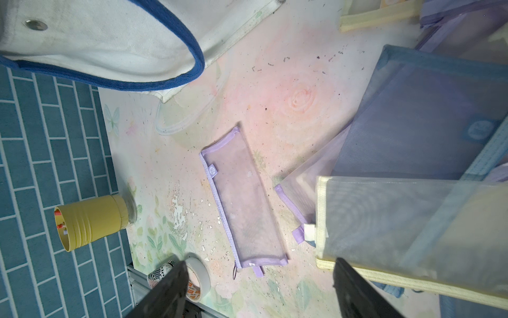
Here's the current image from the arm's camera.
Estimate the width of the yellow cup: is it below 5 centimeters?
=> no
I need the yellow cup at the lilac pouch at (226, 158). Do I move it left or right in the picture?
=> right
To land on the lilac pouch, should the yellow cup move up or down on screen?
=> up
